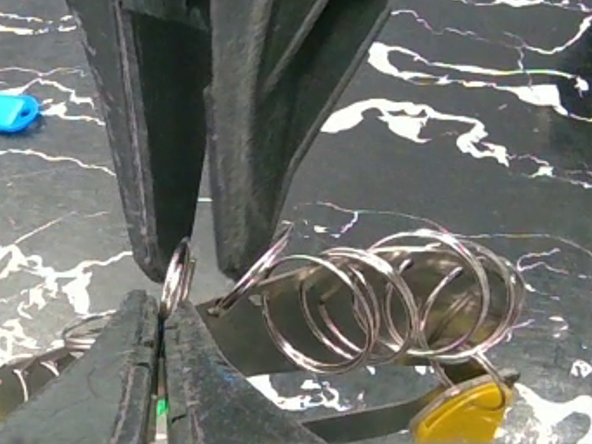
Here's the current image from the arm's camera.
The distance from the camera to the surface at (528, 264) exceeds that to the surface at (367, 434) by 4 centimetres.
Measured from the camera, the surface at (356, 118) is 35 centimetres away.
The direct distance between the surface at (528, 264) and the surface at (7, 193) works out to 22 centimetres.
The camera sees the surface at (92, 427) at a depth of 8 centimetres.
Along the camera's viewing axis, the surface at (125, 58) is 14 centimetres out.
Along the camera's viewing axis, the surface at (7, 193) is 33 centimetres out.
